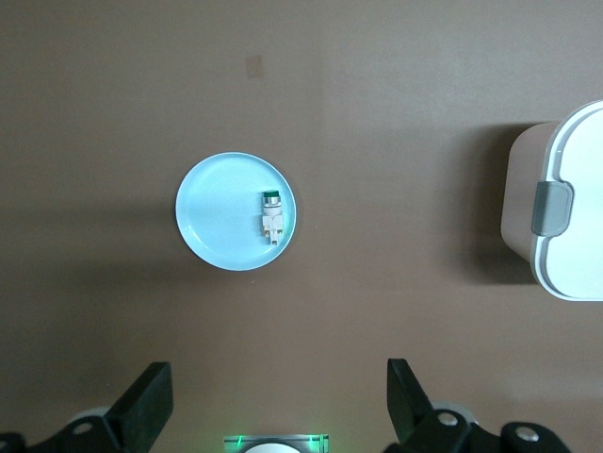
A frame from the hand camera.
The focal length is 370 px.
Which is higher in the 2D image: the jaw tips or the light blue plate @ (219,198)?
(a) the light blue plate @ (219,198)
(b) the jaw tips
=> a
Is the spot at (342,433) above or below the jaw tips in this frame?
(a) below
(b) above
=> a
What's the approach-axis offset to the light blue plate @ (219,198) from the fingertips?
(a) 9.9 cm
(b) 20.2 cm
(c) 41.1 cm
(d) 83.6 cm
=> c
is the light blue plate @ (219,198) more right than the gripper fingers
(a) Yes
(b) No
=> b
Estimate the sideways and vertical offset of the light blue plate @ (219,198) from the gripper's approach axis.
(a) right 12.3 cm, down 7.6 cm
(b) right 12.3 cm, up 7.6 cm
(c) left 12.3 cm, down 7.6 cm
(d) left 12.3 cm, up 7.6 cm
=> d
